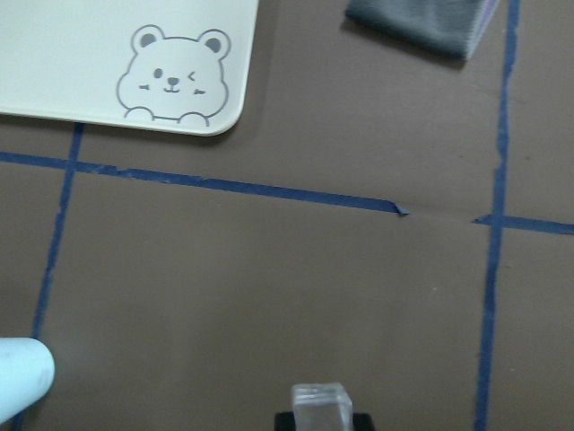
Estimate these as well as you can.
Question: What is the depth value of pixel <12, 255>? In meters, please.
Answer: 0.399 m

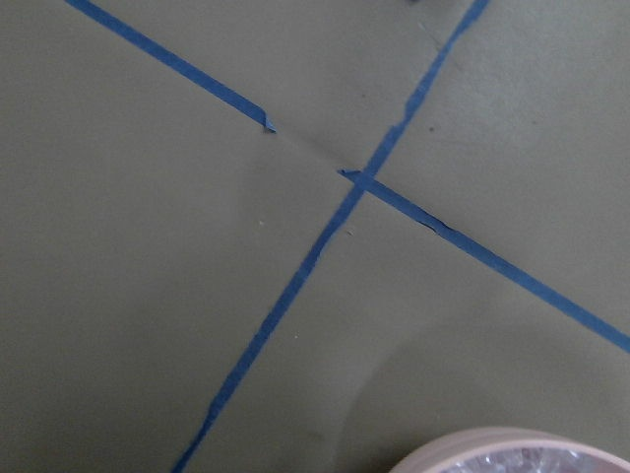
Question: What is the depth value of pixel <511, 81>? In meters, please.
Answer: 0.331 m

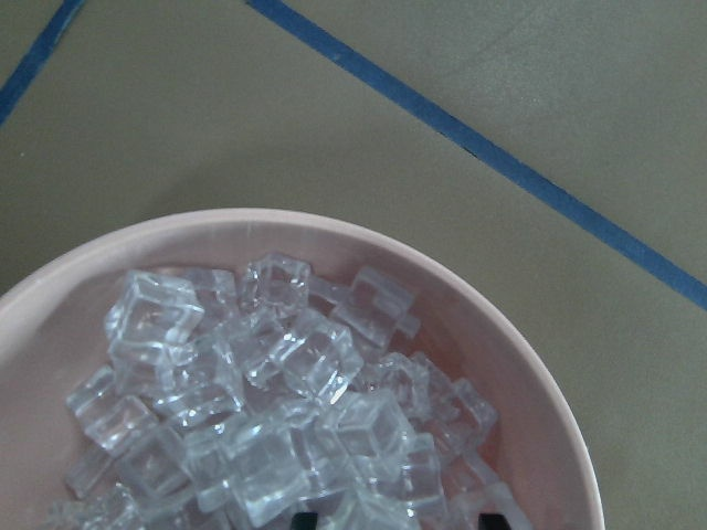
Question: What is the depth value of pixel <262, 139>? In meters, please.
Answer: 0.239 m

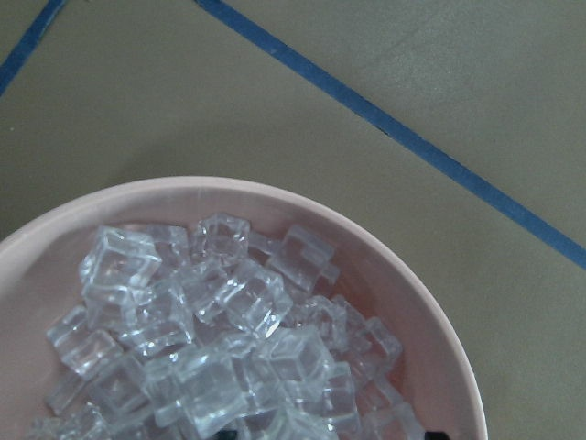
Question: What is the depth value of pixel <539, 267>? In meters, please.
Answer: 0.250 m

